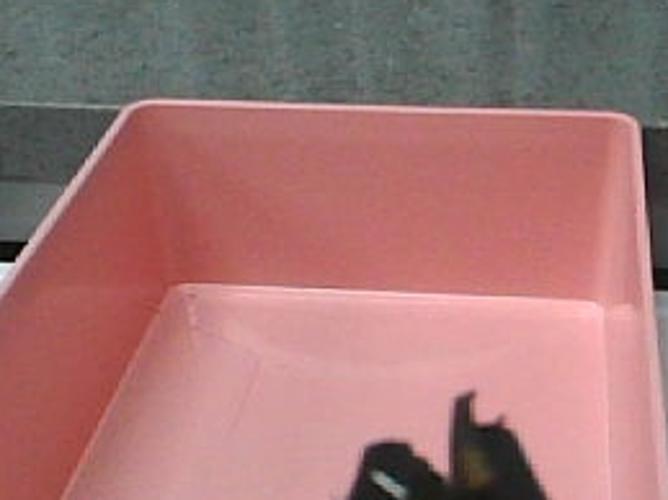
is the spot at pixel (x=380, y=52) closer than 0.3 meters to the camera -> no
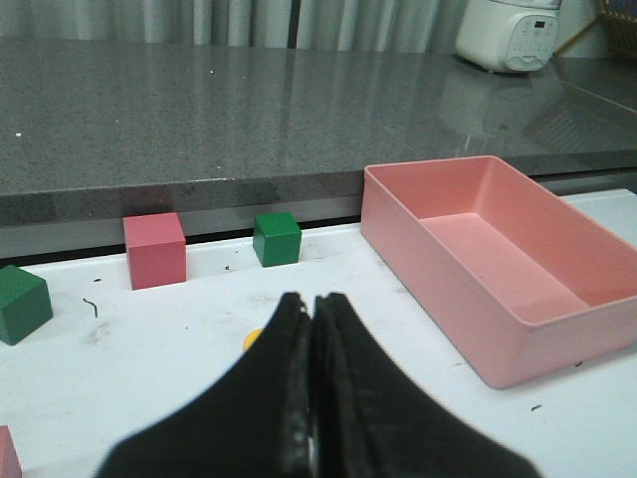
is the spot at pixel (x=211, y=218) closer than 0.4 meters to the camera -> no
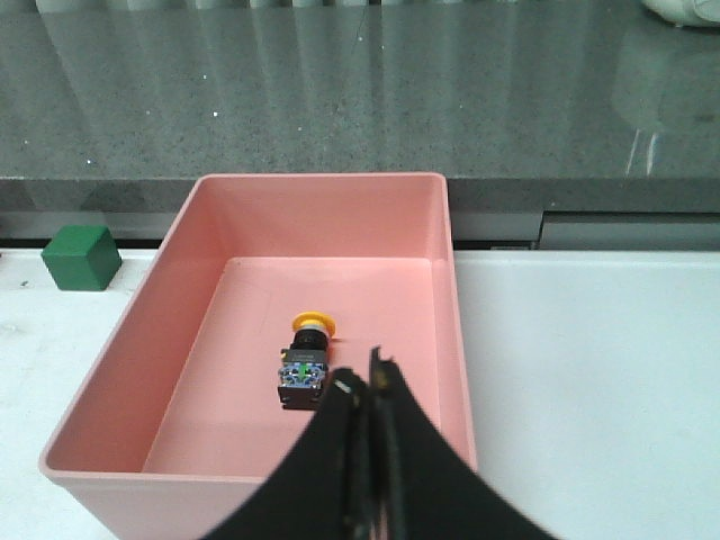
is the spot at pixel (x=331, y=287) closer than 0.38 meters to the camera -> no
